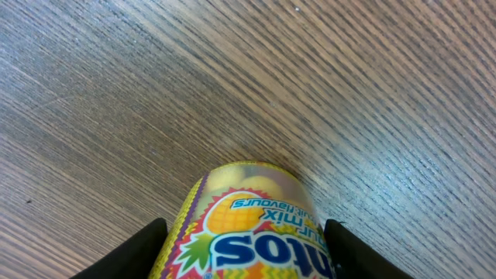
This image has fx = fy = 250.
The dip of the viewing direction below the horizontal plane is 68°.
